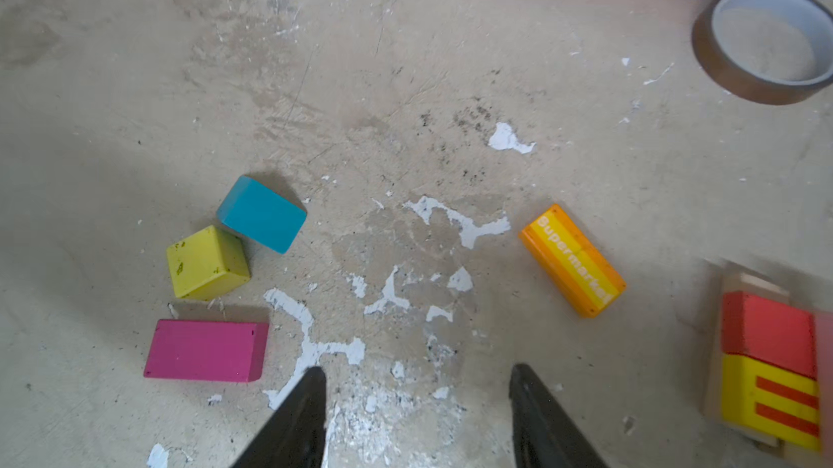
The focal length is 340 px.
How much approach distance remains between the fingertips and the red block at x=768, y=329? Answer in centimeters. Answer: About 6 cm along the axis.
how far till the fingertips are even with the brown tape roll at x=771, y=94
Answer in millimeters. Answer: 171 mm.
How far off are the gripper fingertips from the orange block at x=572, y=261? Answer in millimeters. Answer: Close to 137 mm.
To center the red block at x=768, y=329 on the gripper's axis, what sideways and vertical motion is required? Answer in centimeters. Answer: The sideways and vertical offset from the gripper's axis to the red block at x=768, y=329 is 17 cm to the right and 4 cm down.
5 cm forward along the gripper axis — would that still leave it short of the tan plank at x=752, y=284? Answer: yes
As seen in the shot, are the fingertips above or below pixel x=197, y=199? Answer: The fingertips appear below pixel x=197, y=199 in the shot.
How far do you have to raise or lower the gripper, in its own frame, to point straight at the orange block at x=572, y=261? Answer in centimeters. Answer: The TCP, moving up or down in the gripper's frame to center on the orange block at x=572, y=261, needs to go 3 cm down.
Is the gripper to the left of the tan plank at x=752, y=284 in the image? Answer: yes
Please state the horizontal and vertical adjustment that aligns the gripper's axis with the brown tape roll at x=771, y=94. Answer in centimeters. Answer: You'd move 25 cm to the right and 4 cm up.
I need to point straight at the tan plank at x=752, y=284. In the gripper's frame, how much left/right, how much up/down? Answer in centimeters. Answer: To center the tan plank at x=752, y=284 on the tool axis, the gripper moves 19 cm to the right and 4 cm down.
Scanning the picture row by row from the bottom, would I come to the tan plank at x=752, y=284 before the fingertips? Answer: No.
